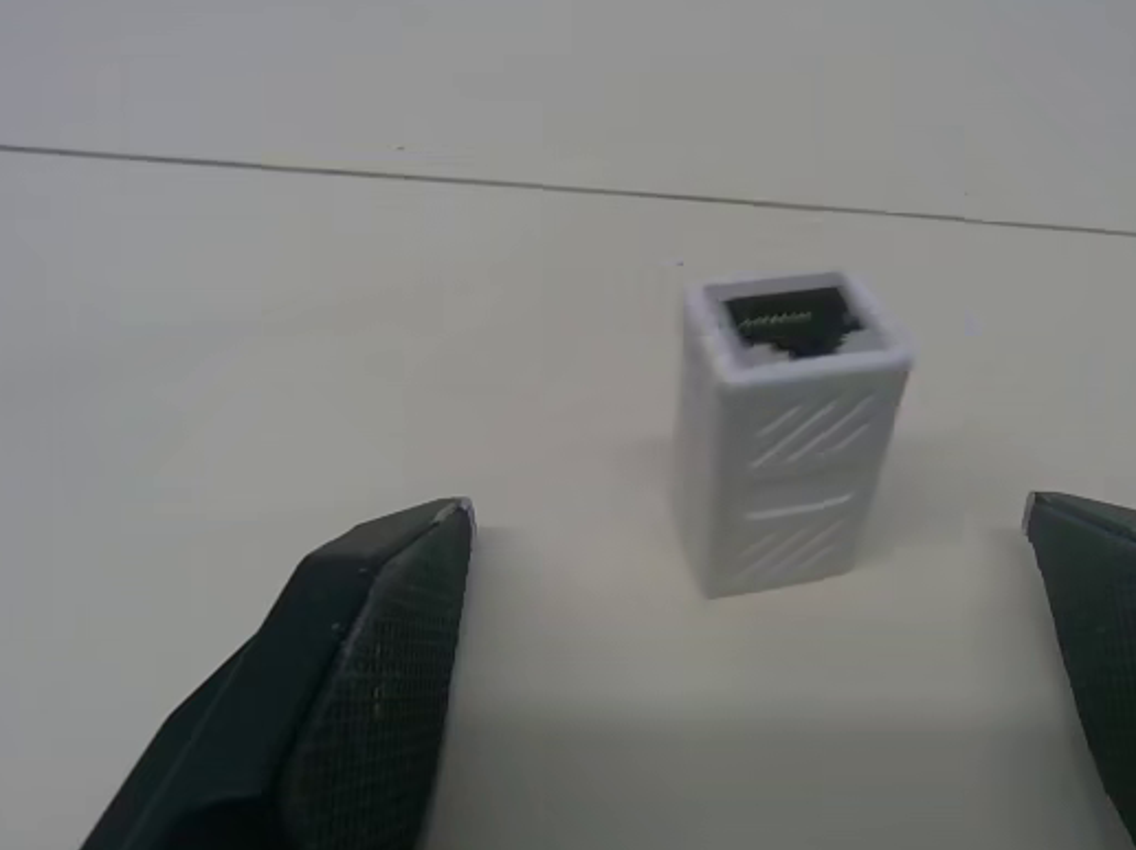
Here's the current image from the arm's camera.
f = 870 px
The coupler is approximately 22 mm in width.
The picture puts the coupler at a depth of 83 mm.
